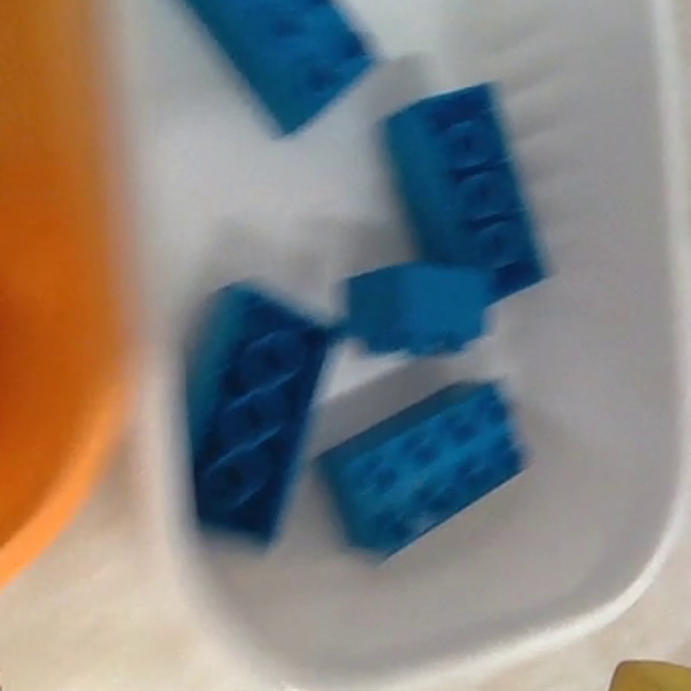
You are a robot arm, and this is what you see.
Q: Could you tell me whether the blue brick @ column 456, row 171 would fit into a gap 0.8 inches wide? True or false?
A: False
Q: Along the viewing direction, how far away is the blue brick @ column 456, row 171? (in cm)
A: 24.0 centimeters
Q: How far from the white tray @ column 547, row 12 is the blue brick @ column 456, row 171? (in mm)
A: 62 millimeters
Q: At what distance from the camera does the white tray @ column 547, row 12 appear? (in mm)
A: 246 millimeters
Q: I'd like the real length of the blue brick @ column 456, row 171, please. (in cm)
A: 5.3 centimeters
